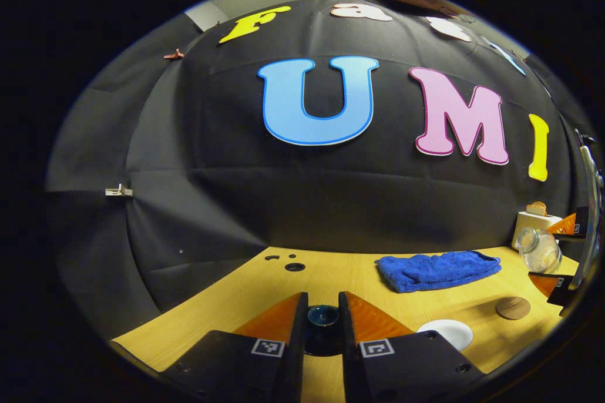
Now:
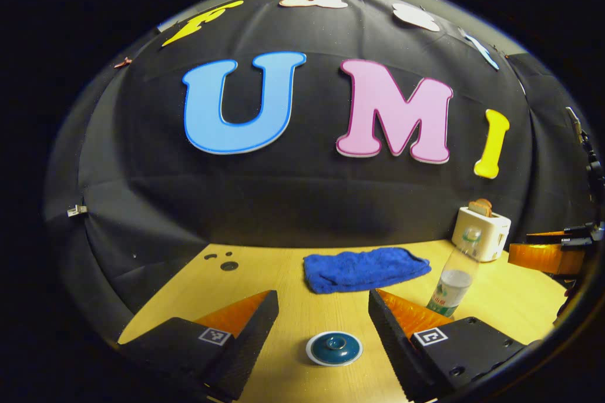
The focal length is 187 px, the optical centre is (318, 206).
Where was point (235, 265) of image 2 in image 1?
[302, 266]
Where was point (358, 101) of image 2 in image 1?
[430, 104]
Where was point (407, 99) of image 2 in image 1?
[468, 104]
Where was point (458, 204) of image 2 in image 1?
[516, 209]
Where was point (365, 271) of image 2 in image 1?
[444, 269]
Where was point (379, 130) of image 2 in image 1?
[451, 131]
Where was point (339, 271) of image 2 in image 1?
[418, 270]
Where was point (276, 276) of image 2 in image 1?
[349, 278]
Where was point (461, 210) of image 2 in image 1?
[520, 213]
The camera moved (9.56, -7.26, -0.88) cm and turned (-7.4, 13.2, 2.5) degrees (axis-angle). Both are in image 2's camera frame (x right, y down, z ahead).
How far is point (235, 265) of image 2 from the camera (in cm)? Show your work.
Match in image 1: (302, 266)
Lens distortion: too large to triangulate
Estimated depth: about 50.0 cm
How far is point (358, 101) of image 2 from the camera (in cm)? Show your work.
Match in image 1: (430, 104)
Lens distortion: too large to triangulate
Estimated depth: about 37.2 cm
